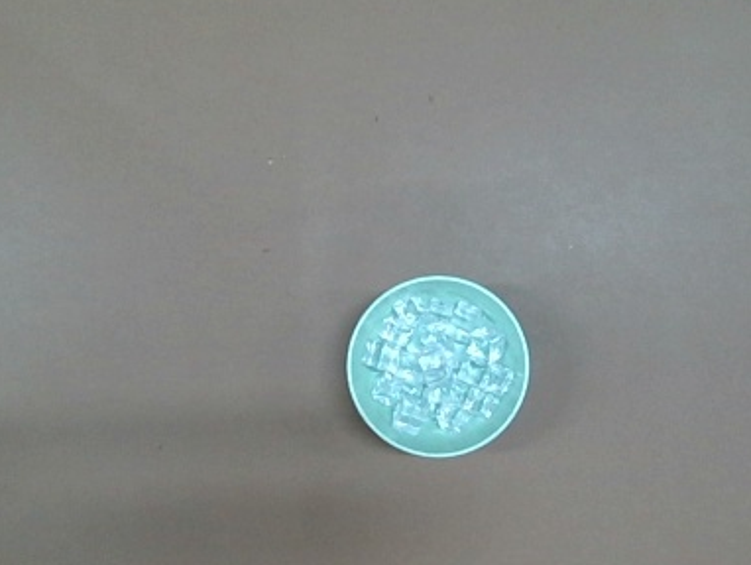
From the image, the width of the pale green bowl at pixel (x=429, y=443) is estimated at 13.6 centimetres.
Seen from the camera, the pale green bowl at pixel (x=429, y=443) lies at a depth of 58.7 centimetres.
